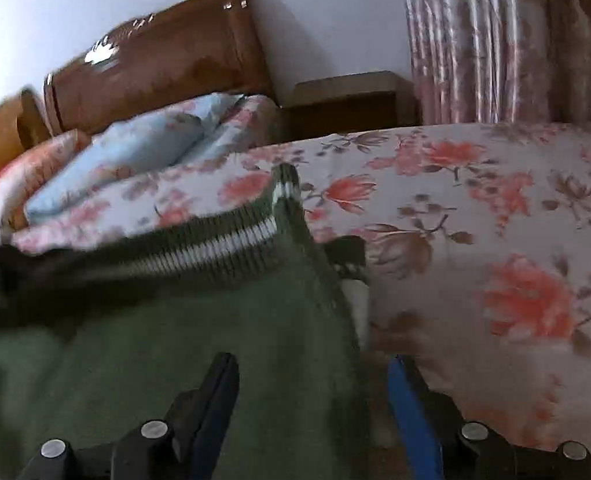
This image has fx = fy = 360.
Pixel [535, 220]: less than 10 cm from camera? Nope
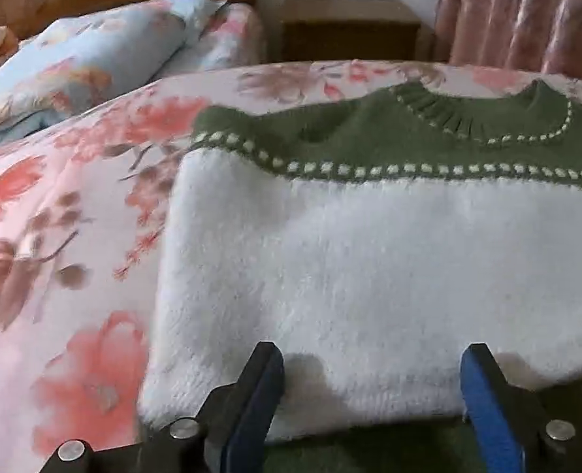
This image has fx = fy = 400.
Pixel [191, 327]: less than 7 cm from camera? Nope
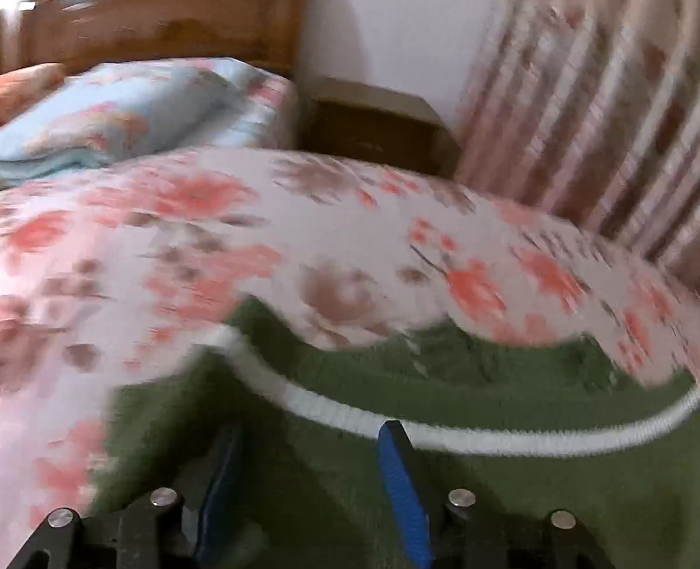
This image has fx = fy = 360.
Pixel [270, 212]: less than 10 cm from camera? Nope
